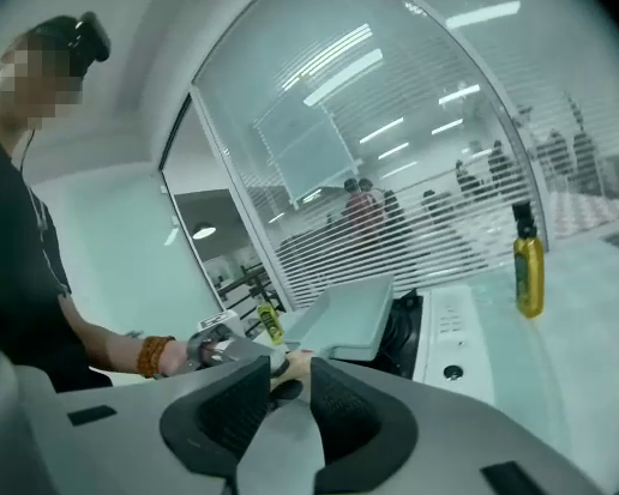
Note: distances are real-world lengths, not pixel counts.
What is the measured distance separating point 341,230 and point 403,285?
311 mm

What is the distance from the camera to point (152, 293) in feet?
3.60

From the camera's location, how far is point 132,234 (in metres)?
1.08

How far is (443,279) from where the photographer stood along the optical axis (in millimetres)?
547

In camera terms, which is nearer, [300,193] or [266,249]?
[300,193]

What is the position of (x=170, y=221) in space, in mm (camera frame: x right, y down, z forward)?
(-1231, -268, 1371)

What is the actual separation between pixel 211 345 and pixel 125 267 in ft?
4.96

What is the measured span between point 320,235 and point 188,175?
5.653 ft

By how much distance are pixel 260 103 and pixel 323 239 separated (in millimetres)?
671

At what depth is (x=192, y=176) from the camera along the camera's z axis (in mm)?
1660

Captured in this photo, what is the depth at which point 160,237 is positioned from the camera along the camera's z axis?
1.26 meters

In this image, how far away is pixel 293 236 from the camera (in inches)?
32.57

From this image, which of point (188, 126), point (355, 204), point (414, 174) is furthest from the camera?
point (188, 126)

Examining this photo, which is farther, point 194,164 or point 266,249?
point 194,164

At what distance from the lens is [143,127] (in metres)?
1.28

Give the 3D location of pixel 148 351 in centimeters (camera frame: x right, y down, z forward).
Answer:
(-22.0, 14.0, 16.8)

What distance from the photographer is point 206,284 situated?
1478 mm

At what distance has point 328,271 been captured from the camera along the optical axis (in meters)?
0.78

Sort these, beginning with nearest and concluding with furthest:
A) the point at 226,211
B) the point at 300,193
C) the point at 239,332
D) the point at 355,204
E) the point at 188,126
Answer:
the point at 239,332 < the point at 355,204 < the point at 300,193 < the point at 188,126 < the point at 226,211

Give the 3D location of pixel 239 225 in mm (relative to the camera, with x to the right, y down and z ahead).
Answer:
(-1036, -336, 2590)

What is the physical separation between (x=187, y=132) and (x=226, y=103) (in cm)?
72.9

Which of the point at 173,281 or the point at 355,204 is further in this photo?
the point at 173,281

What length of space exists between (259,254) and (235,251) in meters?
1.71
